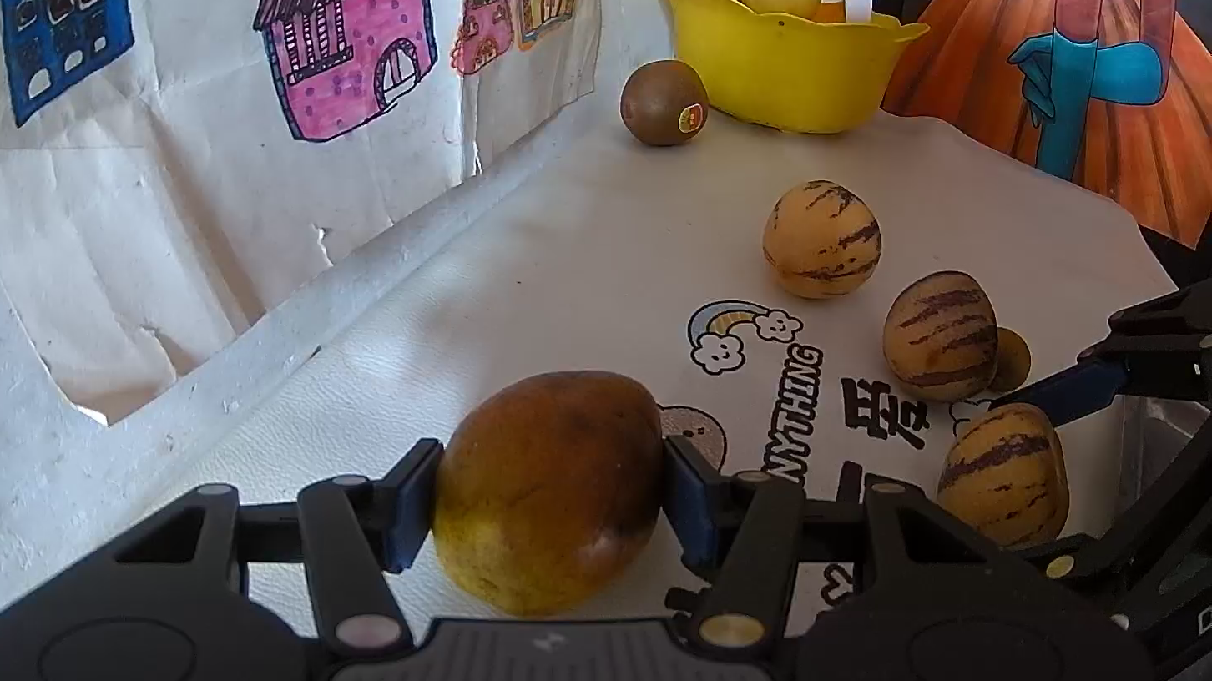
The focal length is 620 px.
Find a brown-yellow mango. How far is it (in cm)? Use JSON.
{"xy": [553, 450], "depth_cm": 12.1}
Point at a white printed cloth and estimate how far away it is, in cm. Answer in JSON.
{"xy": [545, 258], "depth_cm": 27.8}
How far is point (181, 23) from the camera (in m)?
0.127
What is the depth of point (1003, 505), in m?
0.128
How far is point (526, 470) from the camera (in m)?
0.119
